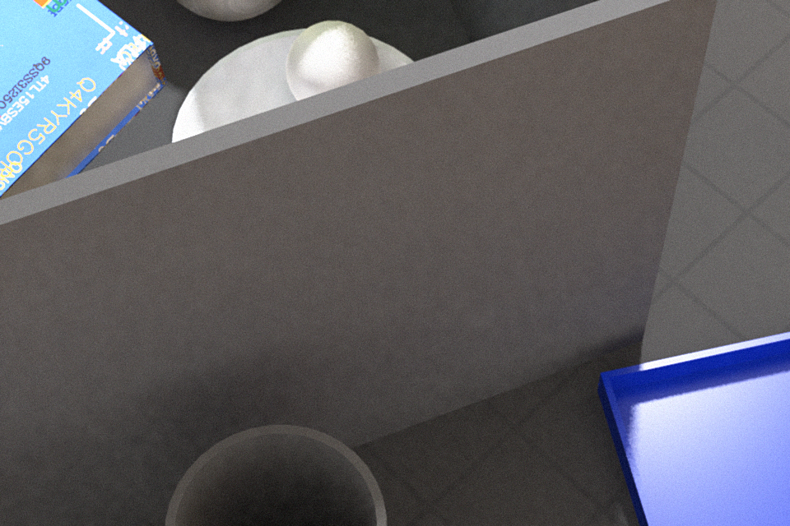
Say which is nearer to the lens: the point at 183,306 or the ball near 330,58.
Answer:
the point at 183,306
Which is closer to the camera if you compare the point at 378,469 and the point at 102,259?
Answer:
the point at 102,259
What's the camera's distance to the point at 666,422 in millimetres? Roughly is fine.
Answer:
621 mm
Between the point at 373,247 and the point at 772,251, how much farther out is the latter in millimetres? Roughly is fine.
Answer:
159 mm
